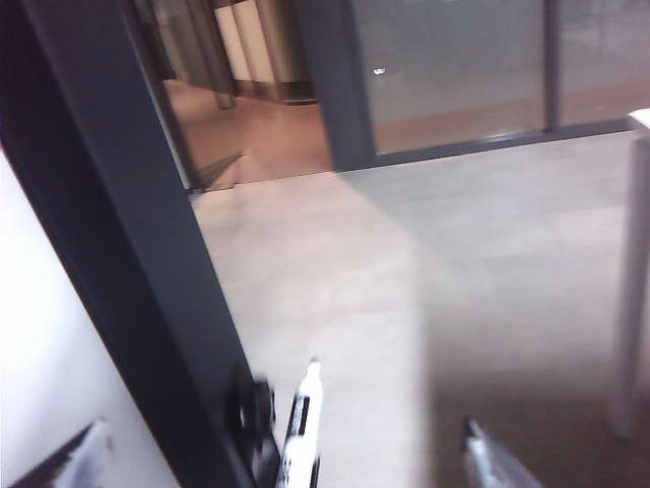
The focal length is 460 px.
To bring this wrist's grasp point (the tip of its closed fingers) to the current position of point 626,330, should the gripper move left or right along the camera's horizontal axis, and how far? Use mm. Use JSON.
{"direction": "right", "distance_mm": 630}

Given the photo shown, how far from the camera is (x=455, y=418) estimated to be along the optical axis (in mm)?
1240

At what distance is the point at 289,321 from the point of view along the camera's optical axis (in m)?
1.754

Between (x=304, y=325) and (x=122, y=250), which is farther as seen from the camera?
(x=304, y=325)

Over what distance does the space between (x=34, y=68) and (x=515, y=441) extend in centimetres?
128.0

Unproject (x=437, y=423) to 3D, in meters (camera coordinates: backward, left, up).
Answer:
(-1.238, -0.284, -0.483)

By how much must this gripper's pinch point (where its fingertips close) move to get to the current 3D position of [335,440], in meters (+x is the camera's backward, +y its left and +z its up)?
(-1.158, -0.022, -0.498)

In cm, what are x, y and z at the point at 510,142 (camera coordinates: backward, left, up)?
(-286.8, -111.0, 61.7)

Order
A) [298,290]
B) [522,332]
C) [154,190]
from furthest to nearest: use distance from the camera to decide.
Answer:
[298,290]
[522,332]
[154,190]

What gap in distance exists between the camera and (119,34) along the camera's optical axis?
0.122 metres

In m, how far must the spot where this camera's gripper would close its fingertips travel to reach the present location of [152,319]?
0.063

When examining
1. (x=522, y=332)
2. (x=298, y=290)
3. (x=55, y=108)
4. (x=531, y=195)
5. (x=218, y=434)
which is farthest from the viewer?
(x=531, y=195)

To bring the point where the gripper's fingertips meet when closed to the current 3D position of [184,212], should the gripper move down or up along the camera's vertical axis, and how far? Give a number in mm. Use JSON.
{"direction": "up", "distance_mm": 46}

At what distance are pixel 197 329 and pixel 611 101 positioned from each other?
3.144 m

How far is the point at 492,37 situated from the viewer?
2594 mm

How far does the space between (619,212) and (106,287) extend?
227.7 cm

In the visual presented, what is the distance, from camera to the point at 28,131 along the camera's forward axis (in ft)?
0.377

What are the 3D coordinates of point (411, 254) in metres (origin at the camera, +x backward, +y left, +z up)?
(-2.009, -0.353, -0.053)

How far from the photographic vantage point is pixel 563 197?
2200 mm

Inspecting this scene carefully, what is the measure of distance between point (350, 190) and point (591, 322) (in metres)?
1.605

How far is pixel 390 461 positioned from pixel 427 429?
0.429ft

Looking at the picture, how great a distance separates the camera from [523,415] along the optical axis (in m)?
1.209

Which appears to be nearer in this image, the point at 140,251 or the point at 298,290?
the point at 140,251

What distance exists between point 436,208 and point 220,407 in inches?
89.73

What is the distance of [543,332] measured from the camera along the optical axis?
57.09 inches

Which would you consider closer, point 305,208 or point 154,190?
point 154,190

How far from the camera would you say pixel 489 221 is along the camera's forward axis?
2.143 meters
